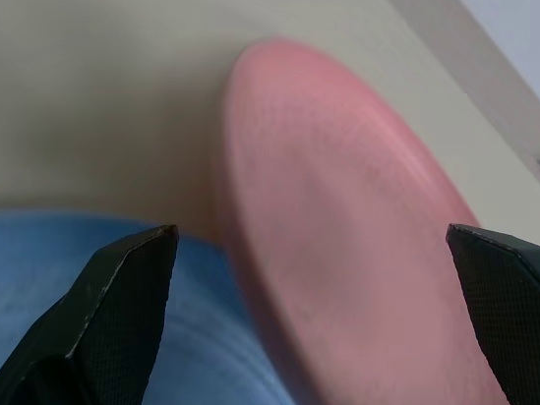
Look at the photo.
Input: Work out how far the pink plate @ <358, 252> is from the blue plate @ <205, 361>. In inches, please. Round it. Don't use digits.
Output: Three inches.
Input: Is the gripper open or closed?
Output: It is open.
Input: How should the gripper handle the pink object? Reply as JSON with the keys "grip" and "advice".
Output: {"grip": "gentle but firm", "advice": "Pinch it by the rim, lift slowly and keep it from knocking the blue object beside it."}
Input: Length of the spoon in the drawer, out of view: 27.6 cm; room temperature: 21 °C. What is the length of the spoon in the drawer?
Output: The spoon in the drawer is 27.6 cm long.
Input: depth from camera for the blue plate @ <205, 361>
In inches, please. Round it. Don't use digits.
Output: Four inches.
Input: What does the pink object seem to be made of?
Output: Possibly plastic or glazed ceramic.
